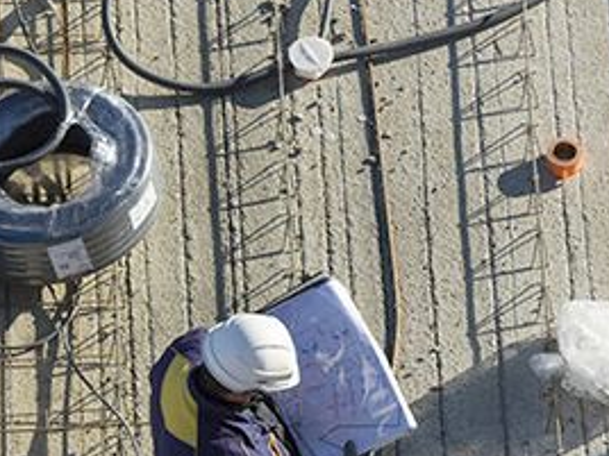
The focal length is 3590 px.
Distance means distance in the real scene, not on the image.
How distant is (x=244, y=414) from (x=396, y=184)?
2957mm

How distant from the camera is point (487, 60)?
20000 mm

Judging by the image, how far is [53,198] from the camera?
19.5 metres

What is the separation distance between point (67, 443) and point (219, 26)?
259cm

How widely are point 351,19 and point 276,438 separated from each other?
3.57m

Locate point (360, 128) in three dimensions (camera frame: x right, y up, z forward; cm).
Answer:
(31, 55, 1987)

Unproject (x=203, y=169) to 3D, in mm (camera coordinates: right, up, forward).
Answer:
(-554, 326, 19830)

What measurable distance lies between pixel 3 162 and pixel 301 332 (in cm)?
201

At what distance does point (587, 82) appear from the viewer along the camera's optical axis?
1994 cm

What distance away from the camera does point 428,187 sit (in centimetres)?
1971

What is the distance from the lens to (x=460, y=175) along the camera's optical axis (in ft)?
64.7

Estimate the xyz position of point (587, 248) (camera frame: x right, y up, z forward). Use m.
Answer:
(1.54, -0.11, 19.54)

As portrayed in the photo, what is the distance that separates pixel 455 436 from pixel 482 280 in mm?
907

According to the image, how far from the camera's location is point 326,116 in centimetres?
1990

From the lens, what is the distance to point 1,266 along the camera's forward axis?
19195mm

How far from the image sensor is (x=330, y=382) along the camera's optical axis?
17.9 metres

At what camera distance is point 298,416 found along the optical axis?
705 inches

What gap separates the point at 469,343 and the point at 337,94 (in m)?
1.65
